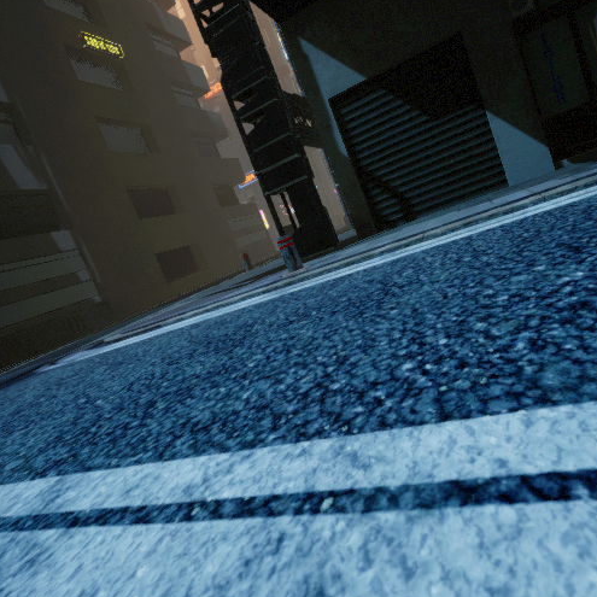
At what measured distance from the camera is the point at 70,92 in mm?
15300

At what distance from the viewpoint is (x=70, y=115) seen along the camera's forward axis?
49.4 ft

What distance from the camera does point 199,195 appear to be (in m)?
20.5

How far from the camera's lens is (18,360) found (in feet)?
38.2

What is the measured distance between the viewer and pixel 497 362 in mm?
1069

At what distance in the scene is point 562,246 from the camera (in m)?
1.86

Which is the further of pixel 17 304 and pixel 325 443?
pixel 17 304

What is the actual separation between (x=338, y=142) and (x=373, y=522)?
6776 mm

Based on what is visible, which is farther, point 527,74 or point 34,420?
point 527,74

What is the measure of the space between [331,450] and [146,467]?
0.71 m

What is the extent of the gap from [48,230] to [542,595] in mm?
16218

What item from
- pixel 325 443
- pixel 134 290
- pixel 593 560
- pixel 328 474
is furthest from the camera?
pixel 134 290

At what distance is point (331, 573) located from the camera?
666 mm

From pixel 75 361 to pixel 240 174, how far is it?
20.8m

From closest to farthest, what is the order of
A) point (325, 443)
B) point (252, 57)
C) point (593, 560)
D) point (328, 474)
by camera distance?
1. point (593, 560)
2. point (328, 474)
3. point (325, 443)
4. point (252, 57)

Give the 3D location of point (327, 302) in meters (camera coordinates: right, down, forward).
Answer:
(0.23, 0.02, 2.85)

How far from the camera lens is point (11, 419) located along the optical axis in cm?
328

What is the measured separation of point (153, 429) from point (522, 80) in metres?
6.57

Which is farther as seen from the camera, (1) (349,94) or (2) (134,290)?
(2) (134,290)

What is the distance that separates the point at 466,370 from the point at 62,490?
1437mm

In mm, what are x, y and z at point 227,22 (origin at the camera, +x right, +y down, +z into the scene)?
(-1265, -5008, 6754)

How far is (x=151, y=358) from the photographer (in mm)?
3471

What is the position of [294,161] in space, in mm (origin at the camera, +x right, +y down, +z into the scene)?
(-42, -2578, 7042)
